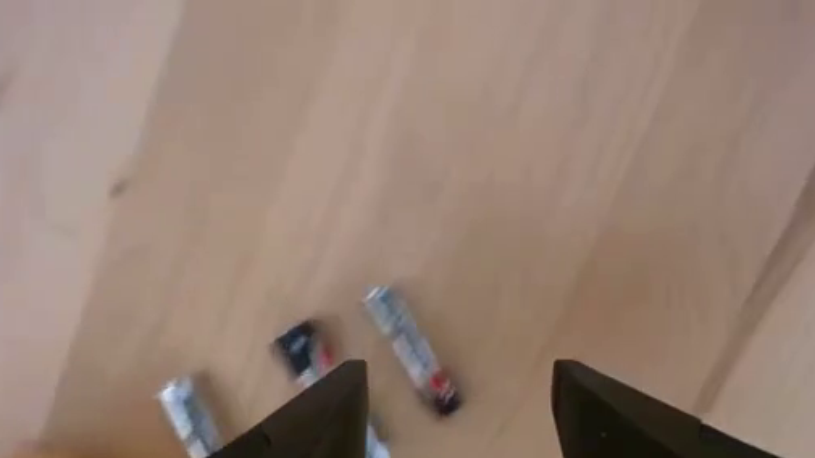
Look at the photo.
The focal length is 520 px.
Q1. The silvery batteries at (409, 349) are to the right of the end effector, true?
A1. no

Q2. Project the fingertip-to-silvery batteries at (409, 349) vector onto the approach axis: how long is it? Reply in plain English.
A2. Looks like 2.1in.

